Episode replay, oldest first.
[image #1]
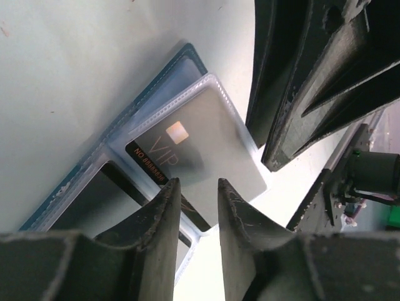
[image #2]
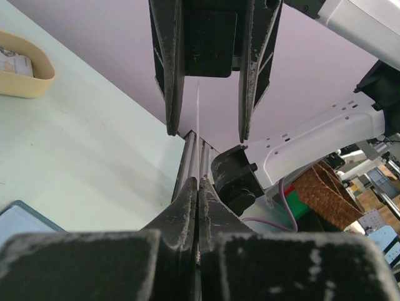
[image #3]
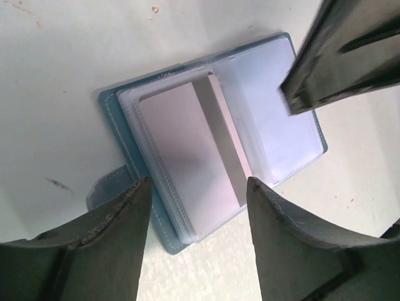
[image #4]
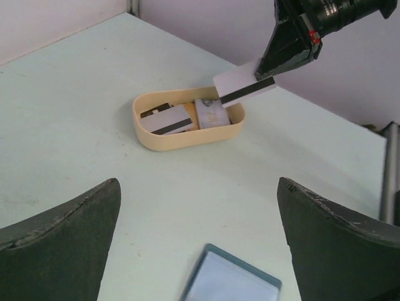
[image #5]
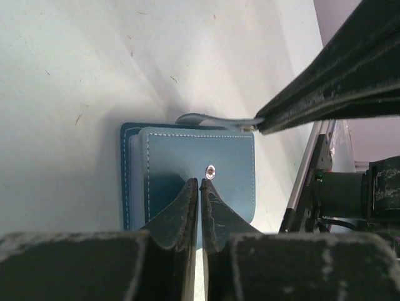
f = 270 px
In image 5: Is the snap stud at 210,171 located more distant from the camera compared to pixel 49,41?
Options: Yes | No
Yes
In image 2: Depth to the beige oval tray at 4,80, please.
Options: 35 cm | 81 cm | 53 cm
35 cm
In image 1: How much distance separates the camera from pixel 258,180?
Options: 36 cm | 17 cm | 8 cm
17 cm
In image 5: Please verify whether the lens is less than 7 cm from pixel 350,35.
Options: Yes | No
No
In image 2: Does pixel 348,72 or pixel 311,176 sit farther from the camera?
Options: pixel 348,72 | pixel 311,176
pixel 311,176
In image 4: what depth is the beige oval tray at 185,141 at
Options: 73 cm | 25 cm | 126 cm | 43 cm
43 cm
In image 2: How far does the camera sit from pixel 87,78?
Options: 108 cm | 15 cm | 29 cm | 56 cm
56 cm
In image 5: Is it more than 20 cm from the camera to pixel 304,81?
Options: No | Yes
No
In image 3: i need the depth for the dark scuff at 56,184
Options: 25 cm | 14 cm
14 cm
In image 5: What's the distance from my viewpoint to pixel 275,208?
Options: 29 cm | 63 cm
29 cm
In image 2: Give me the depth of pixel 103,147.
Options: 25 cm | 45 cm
45 cm
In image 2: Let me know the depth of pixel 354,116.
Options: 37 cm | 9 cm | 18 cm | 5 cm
37 cm
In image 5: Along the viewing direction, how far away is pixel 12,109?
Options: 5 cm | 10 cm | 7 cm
10 cm
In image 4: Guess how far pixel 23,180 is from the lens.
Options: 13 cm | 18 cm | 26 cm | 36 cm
36 cm
